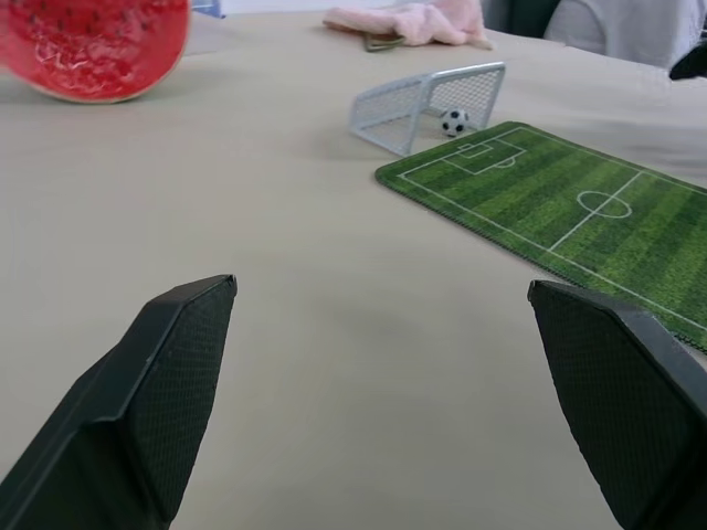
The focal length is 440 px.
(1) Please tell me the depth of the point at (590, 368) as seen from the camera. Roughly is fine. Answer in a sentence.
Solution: The range from the camera to the point at (590, 368) is 8 cm.
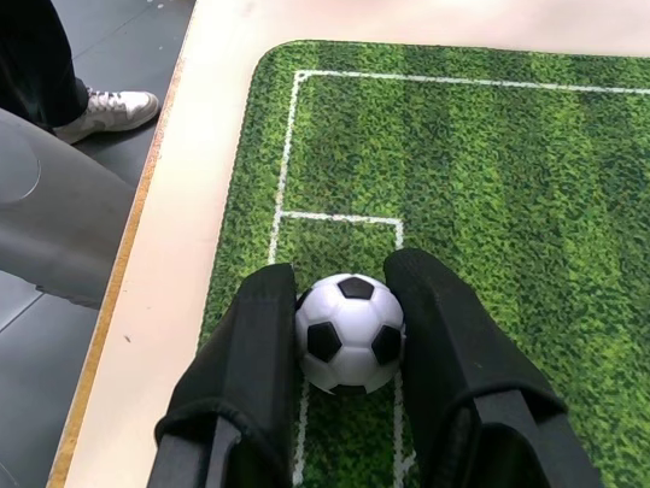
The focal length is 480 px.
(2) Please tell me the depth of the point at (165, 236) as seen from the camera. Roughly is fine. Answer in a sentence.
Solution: The range from the camera to the point at (165, 236) is 11 cm.
